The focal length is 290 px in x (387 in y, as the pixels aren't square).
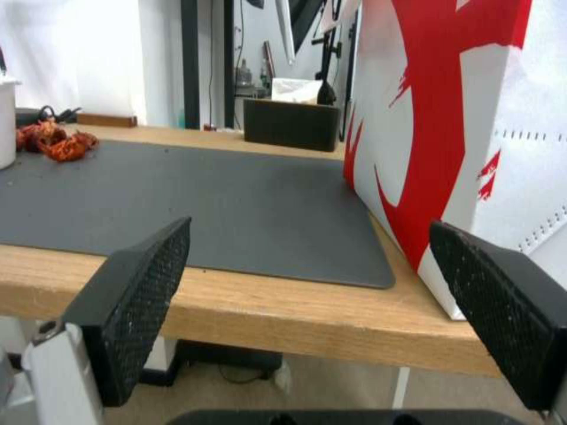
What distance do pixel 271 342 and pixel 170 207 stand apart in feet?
0.643

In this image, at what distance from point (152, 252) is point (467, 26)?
0.194 meters

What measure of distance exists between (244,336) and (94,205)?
0.788ft

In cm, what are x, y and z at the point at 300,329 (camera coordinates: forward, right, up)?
(18.3, 1.0, -5.5)

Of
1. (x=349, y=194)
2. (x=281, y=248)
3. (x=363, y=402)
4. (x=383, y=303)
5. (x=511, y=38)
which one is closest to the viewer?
(x=511, y=38)

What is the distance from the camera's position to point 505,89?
5.87 inches

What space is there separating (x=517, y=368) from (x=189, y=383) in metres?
1.189

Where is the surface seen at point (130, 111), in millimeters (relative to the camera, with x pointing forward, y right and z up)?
(783, -428, 213)

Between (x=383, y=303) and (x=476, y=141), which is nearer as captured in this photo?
(x=476, y=141)

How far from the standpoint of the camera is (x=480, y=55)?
0.528 feet

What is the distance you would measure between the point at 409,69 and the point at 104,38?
81.1 centimetres

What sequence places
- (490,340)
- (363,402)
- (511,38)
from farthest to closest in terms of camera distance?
(363,402)
(511,38)
(490,340)

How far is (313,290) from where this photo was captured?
0.209 metres

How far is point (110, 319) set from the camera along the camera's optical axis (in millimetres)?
68

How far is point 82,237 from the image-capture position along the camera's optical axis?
25.6 cm

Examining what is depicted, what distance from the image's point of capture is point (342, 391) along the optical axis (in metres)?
1.112

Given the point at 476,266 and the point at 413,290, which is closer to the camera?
the point at 476,266

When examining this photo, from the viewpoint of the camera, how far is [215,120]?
131.2cm

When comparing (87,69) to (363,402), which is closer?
(87,69)

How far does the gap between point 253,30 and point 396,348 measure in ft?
9.025

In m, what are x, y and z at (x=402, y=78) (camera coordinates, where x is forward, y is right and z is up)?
(0.237, 0.097, 0.084)

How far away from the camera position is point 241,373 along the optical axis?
45.02 inches

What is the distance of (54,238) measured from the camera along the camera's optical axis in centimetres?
25.5
